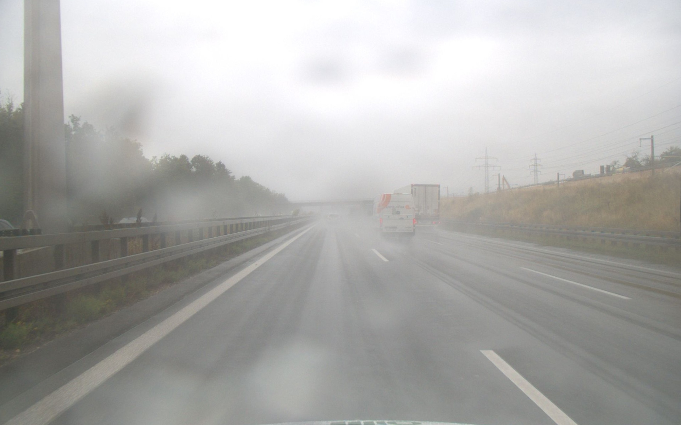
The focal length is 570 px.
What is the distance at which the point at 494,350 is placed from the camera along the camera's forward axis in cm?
627

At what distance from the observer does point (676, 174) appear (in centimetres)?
3473

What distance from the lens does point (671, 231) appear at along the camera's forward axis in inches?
1061

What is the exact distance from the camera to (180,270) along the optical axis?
517 inches

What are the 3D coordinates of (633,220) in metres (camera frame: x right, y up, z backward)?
(16.02, -0.59, -31.96)

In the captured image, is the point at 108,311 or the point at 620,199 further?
the point at 620,199

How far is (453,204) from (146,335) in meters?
45.0

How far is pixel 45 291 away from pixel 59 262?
120 inches

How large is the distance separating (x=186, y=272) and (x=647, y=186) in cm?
3279

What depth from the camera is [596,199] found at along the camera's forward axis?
39.8m

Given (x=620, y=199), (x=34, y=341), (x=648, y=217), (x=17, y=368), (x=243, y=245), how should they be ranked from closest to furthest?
(x=17, y=368), (x=34, y=341), (x=243, y=245), (x=648, y=217), (x=620, y=199)

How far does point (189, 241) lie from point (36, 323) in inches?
473

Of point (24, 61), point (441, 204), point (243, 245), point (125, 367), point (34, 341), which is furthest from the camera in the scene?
point (441, 204)

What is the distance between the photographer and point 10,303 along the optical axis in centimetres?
659

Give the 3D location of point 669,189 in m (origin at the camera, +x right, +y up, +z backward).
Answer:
(18.48, 1.06, -32.71)

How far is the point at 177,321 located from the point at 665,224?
26.7m

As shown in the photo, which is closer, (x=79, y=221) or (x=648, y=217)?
(x=79, y=221)

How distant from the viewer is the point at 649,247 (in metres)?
23.1

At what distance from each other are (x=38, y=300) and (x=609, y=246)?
954 inches

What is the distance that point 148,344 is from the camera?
656 cm

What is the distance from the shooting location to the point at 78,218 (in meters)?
10.9

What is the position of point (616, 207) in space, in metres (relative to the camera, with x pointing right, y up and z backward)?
(16.79, 0.10, -35.48)
